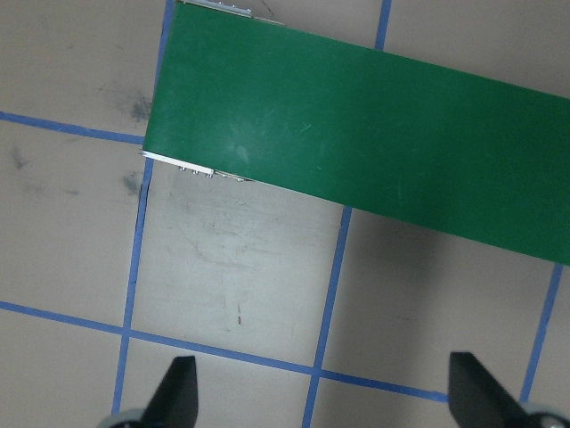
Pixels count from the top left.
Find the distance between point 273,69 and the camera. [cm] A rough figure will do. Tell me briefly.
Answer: The camera sees point 273,69 at a depth of 40 centimeters.
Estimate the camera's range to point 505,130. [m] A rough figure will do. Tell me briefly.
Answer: In camera coordinates, point 505,130 has a depth of 0.39 meters.
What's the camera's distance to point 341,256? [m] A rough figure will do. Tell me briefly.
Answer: Seen from the camera, point 341,256 lies at a depth of 0.48 meters.
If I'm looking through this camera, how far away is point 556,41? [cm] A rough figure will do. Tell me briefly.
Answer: The depth of point 556,41 is 44 centimeters.
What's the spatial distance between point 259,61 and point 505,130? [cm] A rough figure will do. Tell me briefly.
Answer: A straight line from point 259,61 to point 505,130 would be 24 centimeters long.
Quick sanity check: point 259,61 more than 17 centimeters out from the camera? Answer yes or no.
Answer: yes
